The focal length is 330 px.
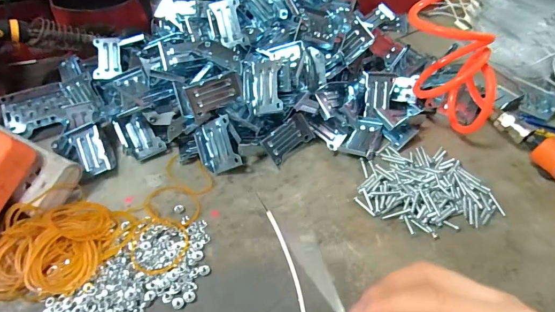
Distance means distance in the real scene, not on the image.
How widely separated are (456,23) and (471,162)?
12.20 inches

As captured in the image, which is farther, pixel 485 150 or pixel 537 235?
pixel 485 150

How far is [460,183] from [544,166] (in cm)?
9.5

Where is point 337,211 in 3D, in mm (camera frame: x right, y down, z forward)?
(61, 57, 344)

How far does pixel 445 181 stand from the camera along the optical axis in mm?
355

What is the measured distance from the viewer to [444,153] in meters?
0.384

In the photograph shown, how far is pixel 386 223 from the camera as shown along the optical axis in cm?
33.4

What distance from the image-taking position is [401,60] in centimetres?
47.4

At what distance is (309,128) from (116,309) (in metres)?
0.259

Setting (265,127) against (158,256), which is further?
(265,127)

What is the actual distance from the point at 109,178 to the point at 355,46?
336 millimetres

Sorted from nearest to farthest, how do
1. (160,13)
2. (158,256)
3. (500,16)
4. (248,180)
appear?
(158,256), (248,180), (160,13), (500,16)

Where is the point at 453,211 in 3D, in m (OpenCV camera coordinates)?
(0.177, 0.056, 0.337)

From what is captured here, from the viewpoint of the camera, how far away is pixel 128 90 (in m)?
0.380

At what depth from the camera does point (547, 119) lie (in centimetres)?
42.3

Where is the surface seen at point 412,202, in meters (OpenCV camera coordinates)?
(0.137, 0.047, 0.339)

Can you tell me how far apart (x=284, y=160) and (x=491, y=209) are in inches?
8.63

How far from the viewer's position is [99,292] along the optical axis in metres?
0.283

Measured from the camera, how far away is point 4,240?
0.301 metres

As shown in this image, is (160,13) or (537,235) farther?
(160,13)

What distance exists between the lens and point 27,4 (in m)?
0.451

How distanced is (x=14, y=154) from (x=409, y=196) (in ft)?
1.257

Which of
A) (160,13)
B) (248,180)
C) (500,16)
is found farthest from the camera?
(500,16)
